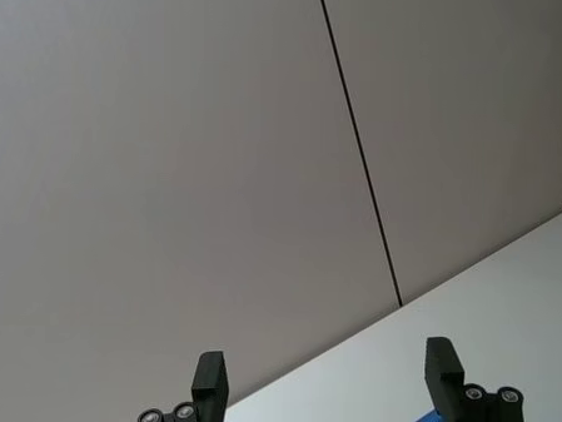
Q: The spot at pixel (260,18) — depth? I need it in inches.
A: ~18.9in.
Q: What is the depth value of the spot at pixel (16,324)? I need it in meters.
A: ~0.446m.
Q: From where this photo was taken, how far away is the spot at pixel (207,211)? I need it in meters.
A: ~0.496m.
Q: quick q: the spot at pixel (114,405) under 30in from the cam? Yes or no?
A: Yes.
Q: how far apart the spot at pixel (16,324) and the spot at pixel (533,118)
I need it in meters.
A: ~0.651m.
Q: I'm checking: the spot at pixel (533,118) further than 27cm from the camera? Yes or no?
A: Yes.
